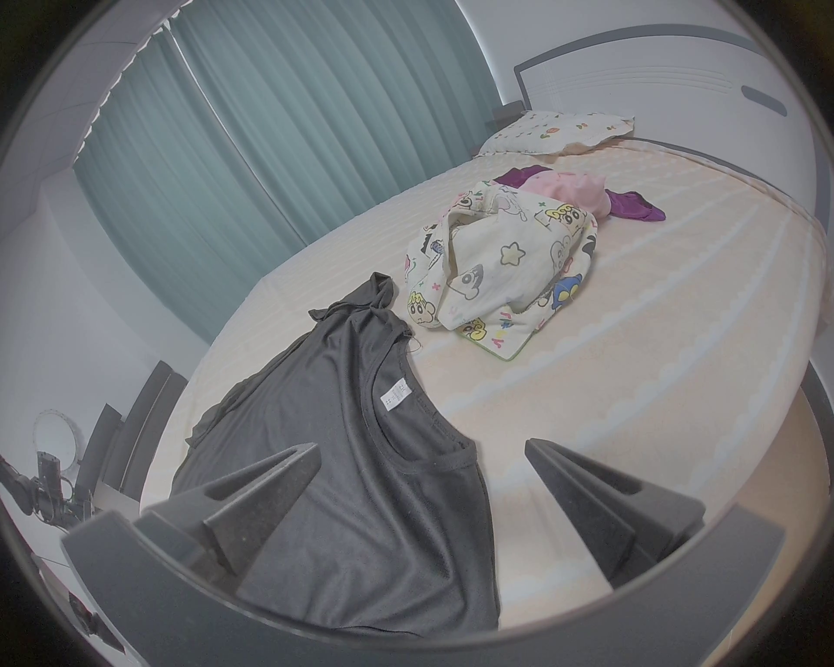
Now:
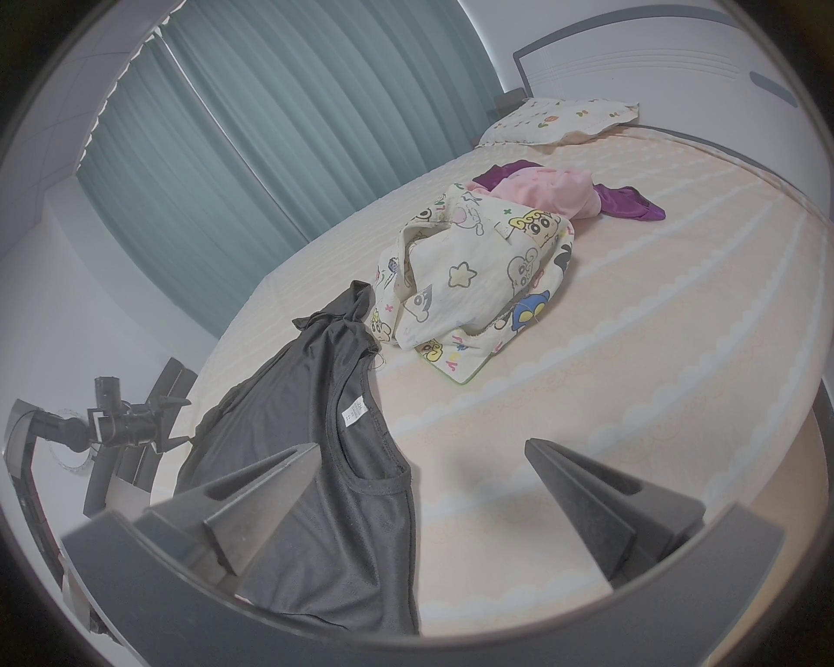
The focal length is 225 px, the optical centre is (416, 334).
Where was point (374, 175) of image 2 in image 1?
[374, 182]
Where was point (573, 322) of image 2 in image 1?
[601, 303]
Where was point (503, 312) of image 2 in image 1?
[544, 291]
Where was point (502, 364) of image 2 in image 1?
[545, 339]
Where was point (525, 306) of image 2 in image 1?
[563, 287]
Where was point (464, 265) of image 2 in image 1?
[515, 245]
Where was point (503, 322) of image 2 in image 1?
[546, 300]
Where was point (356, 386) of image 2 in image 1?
[393, 370]
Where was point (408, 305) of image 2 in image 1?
[454, 285]
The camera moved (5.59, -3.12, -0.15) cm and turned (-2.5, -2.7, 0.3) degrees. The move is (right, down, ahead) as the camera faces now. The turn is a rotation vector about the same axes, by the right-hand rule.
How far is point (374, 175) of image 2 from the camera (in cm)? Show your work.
Match in image 1: (374, 182)
Lens distortion: too large to triangulate
Depth by eye ≈ 129.5 cm
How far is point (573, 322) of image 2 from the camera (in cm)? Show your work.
Match in image 1: (601, 303)
Lens distortion: too large to triangulate
Depth by eye ≈ 18.3 cm
